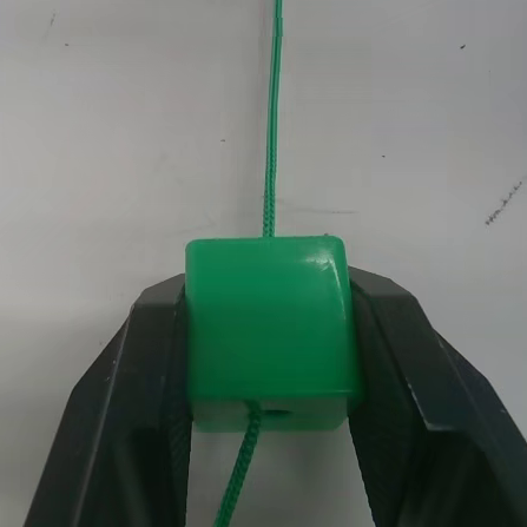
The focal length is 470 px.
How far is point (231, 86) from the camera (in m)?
0.120
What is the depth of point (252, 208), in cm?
11.0
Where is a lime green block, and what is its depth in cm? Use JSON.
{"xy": [269, 300], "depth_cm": 7.8}
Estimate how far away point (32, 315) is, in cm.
10.4
